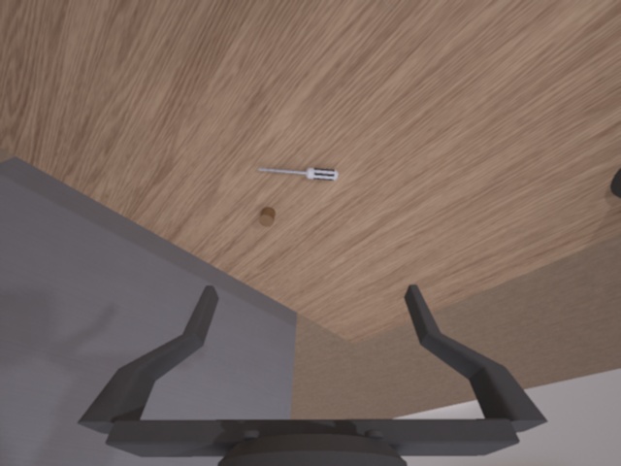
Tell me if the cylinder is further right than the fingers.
No
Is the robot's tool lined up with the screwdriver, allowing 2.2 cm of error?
No
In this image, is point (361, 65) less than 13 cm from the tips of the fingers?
No
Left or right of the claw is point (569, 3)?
Right
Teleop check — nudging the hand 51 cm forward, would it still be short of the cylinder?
No
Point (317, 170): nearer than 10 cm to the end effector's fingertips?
No
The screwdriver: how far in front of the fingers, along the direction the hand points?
Approximately 22.0 cm
